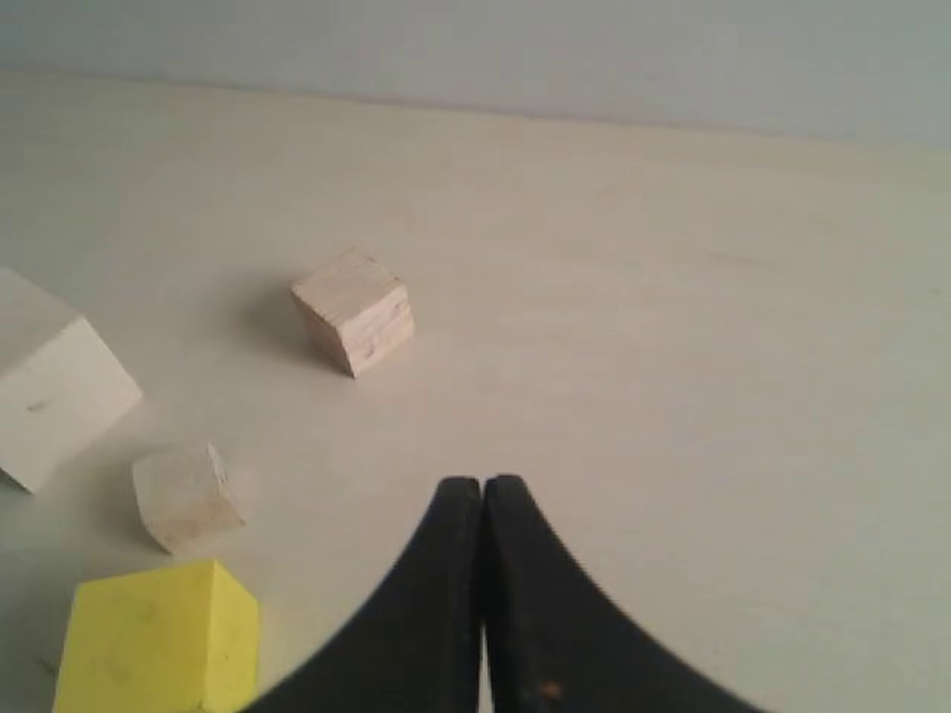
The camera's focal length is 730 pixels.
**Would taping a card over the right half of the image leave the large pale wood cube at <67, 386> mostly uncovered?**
Yes.

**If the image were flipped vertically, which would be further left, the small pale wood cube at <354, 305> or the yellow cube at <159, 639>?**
The yellow cube.

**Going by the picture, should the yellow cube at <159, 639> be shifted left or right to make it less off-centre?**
Right.

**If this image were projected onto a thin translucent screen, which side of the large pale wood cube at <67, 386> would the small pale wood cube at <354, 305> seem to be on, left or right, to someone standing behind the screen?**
Left.

